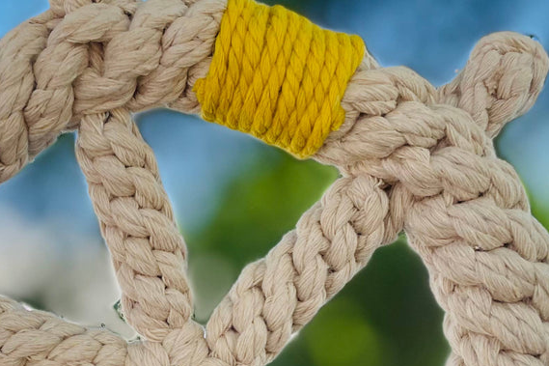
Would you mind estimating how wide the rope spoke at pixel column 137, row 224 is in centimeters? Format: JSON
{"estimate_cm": 1.3}
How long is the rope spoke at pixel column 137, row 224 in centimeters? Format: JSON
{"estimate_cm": 4.3}
